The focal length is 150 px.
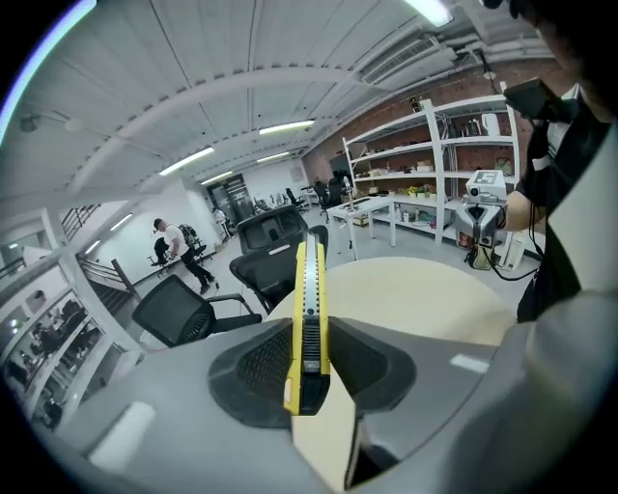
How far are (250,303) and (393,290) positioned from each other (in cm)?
201.4

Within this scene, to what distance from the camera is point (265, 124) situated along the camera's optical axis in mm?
2792

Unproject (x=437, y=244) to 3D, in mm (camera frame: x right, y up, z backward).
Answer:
(1957, 12, -1771)

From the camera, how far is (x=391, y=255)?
6.460ft

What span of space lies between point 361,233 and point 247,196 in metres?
4.595

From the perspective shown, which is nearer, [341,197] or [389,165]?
[389,165]

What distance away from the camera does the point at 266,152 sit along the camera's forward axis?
4.680 meters

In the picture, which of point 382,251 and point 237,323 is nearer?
point 237,323

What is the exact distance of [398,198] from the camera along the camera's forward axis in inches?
93.38

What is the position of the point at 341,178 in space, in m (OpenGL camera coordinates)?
(0.964, 1.965, -3.956)

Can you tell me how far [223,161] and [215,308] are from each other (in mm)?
4577

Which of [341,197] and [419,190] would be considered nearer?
[419,190]

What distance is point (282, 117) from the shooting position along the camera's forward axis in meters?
2.650

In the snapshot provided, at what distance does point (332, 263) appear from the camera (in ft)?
7.472

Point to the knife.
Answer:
(309, 319)

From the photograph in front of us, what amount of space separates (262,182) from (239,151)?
60.46 inches

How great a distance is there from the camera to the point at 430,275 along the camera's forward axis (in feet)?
1.752

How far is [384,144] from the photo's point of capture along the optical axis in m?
2.507
